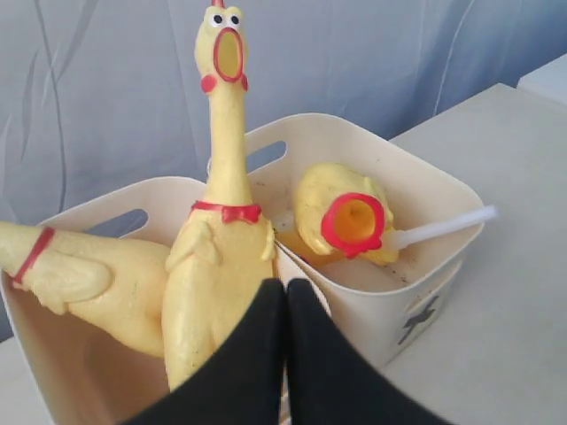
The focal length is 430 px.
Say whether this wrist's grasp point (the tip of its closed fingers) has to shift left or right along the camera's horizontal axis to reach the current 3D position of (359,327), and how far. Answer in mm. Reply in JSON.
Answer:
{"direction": "right", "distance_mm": 59}

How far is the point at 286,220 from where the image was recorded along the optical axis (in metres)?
0.569

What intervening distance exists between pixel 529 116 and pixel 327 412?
2.742ft

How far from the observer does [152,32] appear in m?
0.521

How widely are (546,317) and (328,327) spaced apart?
1.528ft

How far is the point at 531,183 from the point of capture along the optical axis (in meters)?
0.624

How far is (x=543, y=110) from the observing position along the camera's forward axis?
78.1 cm

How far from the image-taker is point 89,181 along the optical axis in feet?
1.902

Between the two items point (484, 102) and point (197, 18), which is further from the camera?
point (484, 102)

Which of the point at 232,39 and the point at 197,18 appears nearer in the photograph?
the point at 232,39

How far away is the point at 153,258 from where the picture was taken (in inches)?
13.93

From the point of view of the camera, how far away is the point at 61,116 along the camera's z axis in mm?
511

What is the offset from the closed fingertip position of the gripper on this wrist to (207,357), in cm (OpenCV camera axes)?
(-5.3, 8.2, 18.3)

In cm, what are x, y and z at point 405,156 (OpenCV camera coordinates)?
(12.5, -3.7, 44.5)

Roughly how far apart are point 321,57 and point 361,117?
18.7cm

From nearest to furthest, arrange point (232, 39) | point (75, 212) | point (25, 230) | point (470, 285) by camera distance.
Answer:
1. point (232, 39)
2. point (25, 230)
3. point (75, 212)
4. point (470, 285)

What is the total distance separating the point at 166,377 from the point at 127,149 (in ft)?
1.002

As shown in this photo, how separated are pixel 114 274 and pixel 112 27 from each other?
29.8 cm

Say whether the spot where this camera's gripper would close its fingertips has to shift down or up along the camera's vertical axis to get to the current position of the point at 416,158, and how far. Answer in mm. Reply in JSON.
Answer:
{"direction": "up", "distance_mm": 66}

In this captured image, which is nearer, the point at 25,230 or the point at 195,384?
the point at 195,384

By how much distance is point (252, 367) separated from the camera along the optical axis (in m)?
0.074

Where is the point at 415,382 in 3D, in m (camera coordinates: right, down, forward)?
(0.123, 0.177, 0.409)

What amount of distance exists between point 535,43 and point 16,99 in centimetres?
113.6

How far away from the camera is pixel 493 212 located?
357mm

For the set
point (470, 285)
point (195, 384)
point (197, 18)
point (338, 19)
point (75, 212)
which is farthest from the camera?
point (338, 19)

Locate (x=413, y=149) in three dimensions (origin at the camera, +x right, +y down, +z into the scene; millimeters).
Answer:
(210, -70, 702)

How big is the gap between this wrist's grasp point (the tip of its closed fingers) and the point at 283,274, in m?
0.224
